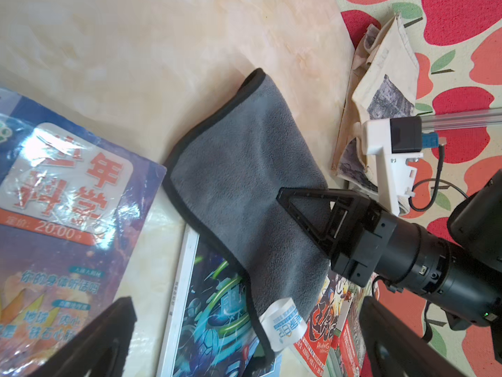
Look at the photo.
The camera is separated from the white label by 9 inches.
